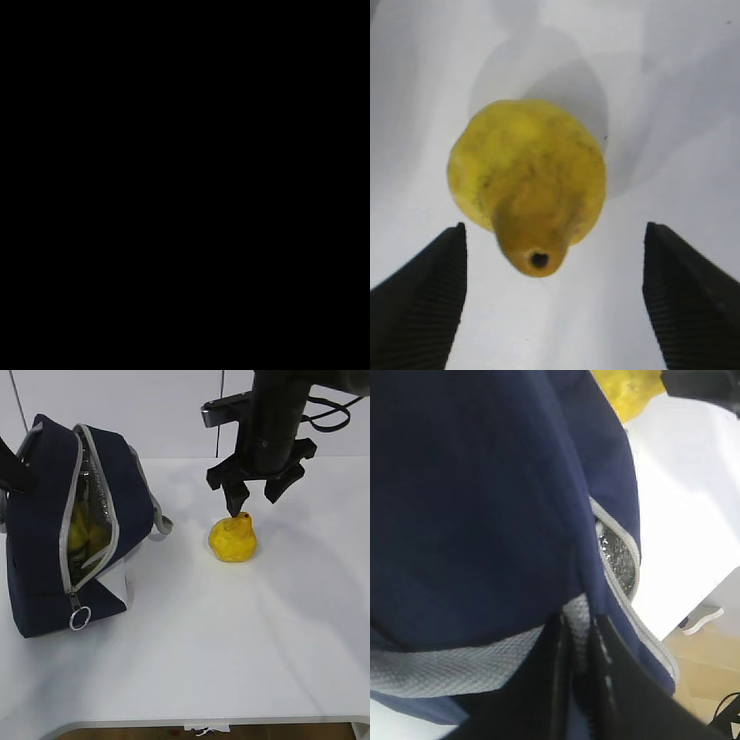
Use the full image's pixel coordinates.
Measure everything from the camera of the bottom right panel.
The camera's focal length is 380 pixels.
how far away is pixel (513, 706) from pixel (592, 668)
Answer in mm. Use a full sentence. A straight line from pixel (592, 668) to pixel (513, 706) would be 28mm long.
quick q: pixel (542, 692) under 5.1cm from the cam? No.
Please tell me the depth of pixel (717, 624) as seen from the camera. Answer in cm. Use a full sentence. From the viewpoint of this photo, pixel (717, 624) is 165.5cm away.
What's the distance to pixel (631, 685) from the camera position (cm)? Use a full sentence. In this image, the depth of pixel (631, 685) is roughly 7.9cm.
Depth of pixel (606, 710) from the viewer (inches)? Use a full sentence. Looking through the camera, pixel (606, 710) is about 2.8in away.
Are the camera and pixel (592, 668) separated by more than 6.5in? No.
